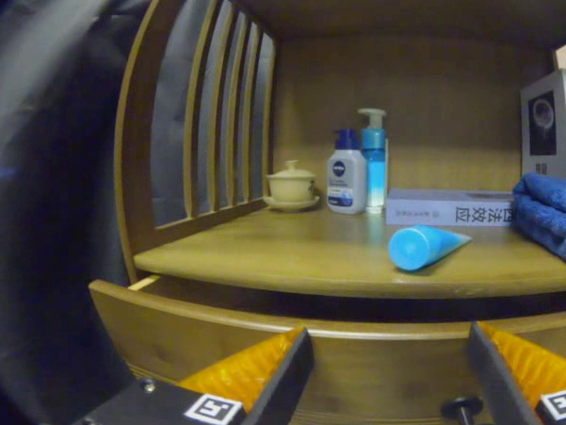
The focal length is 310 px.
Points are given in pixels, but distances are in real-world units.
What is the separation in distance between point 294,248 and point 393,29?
18.67 inches

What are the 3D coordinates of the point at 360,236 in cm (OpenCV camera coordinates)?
(7.6, 2.7, 29.8)

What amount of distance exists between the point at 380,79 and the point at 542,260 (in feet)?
1.456

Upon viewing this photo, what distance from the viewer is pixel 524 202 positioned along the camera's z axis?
0.249 metres

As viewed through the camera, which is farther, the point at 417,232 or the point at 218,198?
the point at 218,198

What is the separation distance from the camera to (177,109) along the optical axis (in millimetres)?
686

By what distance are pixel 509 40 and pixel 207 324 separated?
25.52 inches

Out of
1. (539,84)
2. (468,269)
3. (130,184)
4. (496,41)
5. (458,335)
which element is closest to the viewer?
(458,335)

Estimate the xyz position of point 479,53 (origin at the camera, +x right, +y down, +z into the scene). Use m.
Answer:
(0.324, -0.344, 0.404)

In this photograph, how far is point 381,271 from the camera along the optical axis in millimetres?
196

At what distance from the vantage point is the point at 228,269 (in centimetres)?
22.5

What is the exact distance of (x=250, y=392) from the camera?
0.093m

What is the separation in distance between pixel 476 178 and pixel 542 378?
1.551ft

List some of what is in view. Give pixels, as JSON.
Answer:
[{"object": "taller clear blue pump bottle", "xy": [373, 161]}]

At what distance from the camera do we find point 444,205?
32.8 centimetres

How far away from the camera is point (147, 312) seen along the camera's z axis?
183 mm

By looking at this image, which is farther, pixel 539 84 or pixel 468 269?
pixel 539 84

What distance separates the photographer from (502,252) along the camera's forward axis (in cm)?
20.5
